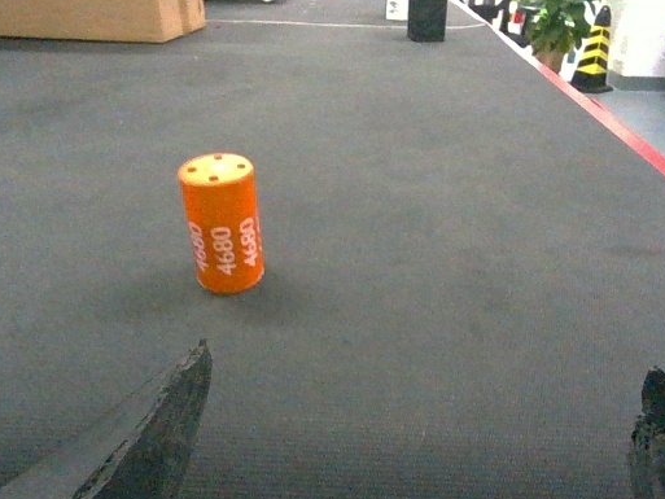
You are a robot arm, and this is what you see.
The surface at <166, 373> lies at roughly 92 mm from the camera.
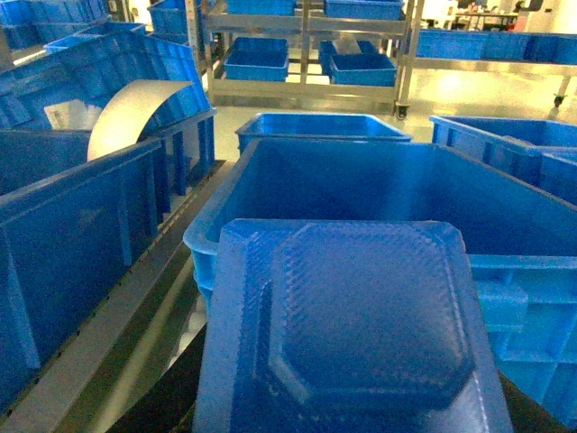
The surface at <322, 250> lies at roughly 65 mm from the camera.
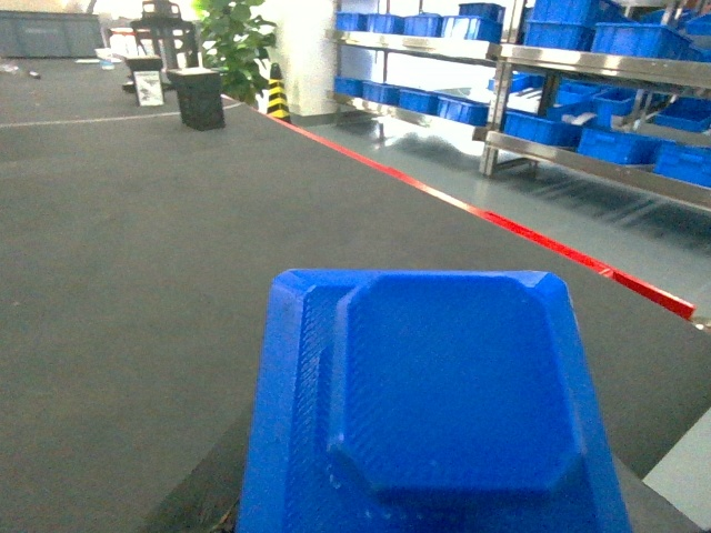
The surface at <417, 250> lies at roughly 624 mm from the camera.
